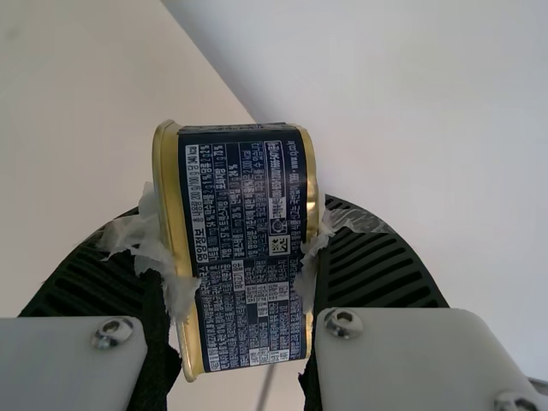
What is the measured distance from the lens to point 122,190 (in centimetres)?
44.1

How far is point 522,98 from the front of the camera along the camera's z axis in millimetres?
465

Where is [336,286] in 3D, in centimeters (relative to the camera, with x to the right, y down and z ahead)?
(1.7, 2.3, 8.8)

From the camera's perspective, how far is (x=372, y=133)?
24.61 inches

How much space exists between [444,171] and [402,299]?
63.2cm

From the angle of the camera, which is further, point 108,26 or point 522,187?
point 522,187

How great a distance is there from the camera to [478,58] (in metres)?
0.442

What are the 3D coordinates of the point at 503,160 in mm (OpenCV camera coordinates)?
(389, -67, 563)

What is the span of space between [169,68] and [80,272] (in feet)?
1.551

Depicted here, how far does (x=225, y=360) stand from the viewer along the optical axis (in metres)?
0.115

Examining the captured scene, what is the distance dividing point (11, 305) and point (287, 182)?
387 mm

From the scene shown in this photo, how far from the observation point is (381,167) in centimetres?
69.5

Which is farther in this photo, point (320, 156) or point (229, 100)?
point (320, 156)

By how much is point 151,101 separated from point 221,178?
0.426 m

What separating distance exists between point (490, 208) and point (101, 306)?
75.6 centimetres

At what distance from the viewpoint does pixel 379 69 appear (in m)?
0.508

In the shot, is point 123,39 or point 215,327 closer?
point 215,327

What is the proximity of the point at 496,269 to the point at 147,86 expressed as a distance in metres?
0.922

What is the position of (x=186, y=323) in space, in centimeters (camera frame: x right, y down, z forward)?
(-2.9, 4.0, 10.9)

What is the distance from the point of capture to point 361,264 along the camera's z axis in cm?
9.5

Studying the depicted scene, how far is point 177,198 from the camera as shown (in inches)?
3.88

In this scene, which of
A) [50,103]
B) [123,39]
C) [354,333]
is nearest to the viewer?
[354,333]

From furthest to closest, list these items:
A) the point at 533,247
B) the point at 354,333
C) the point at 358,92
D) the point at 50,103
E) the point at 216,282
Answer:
the point at 533,247
the point at 358,92
the point at 50,103
the point at 216,282
the point at 354,333
